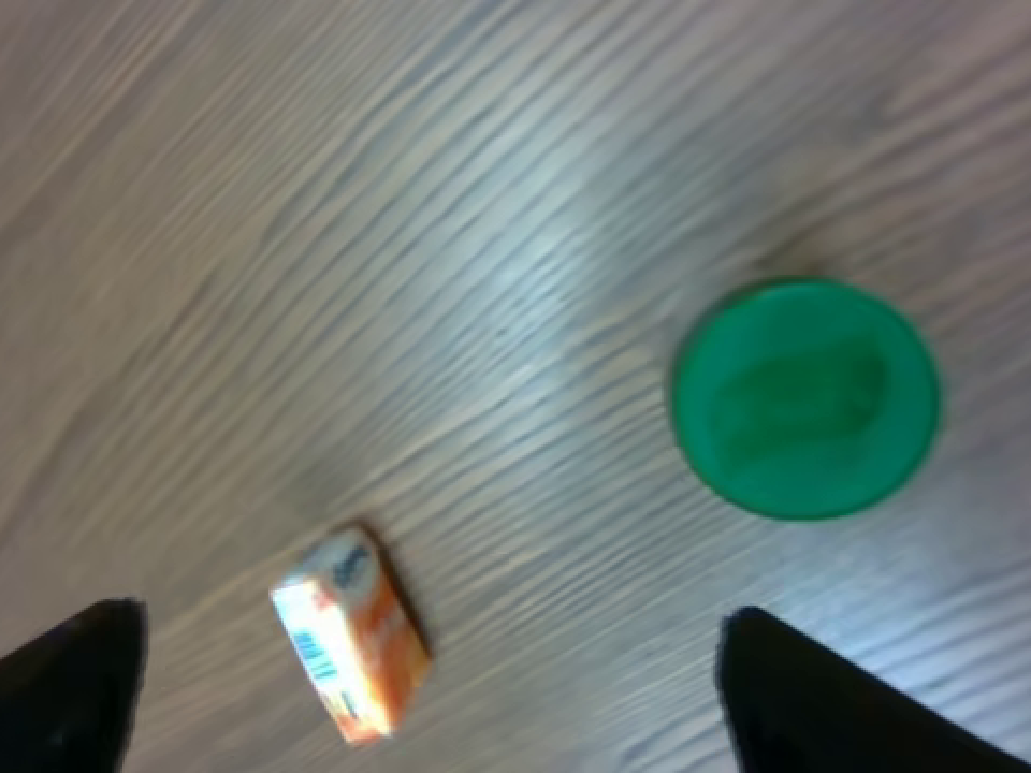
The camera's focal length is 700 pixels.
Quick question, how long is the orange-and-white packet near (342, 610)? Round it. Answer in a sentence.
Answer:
The object referred to as the orange-and-white packet near (342, 610) is roughly 8 centimetres long.
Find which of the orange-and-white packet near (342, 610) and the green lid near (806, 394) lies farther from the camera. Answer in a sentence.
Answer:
As for the orange-and-white packet near (342, 610) and the green lid near (806, 394), the farther away is the orange-and-white packet.
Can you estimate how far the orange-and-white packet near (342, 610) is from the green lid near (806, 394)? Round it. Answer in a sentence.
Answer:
The green lid near (806, 394) and the orange-and-white packet near (342, 610) sit about 19 centimetres from each other.
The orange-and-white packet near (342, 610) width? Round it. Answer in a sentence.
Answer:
Side to side, the width of the orange-and-white packet near (342, 610) is about 5 centimetres.
